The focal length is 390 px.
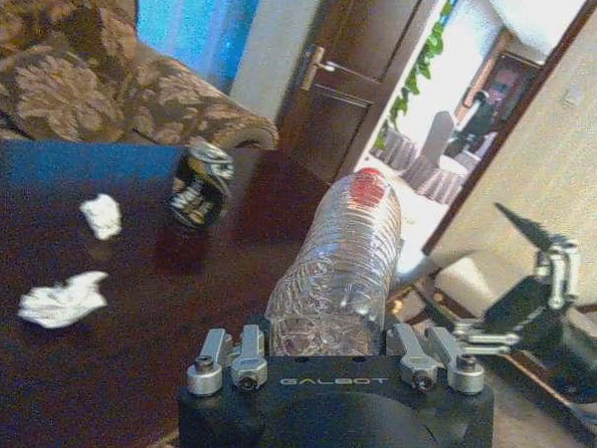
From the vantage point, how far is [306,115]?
2.370m

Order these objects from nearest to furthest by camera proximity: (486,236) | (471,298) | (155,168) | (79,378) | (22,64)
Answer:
1. (79,378)
2. (155,168)
3. (22,64)
4. (471,298)
5. (486,236)

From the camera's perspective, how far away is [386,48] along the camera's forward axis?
240.5cm

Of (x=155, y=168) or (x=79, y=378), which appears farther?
(x=155, y=168)

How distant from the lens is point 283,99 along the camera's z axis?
231.8 cm

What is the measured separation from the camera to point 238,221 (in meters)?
0.589

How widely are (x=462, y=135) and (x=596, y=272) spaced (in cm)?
372.3

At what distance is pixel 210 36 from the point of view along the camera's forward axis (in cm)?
276.4

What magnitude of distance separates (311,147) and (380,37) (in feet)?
2.504

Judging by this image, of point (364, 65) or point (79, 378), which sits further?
point (364, 65)

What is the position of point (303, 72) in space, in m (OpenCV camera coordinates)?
(0.030, -0.844, 2.196)

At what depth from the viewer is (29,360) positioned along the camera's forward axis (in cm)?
28.5

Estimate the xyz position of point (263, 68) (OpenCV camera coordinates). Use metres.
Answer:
(-0.213, -0.937, 2.379)

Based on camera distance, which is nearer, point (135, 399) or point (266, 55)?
point (135, 399)

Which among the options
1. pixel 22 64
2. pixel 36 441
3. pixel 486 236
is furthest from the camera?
pixel 486 236

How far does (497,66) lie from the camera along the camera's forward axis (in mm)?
5109

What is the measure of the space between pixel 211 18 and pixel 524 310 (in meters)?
2.875

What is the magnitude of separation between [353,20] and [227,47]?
3.681ft

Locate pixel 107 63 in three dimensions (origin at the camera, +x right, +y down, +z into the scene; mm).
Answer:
(-715, -603, 1479)

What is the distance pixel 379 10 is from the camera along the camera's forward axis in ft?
7.255

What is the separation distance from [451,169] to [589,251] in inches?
88.65

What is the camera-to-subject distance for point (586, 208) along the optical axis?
2.019 meters

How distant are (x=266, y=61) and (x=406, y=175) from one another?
2.550 meters
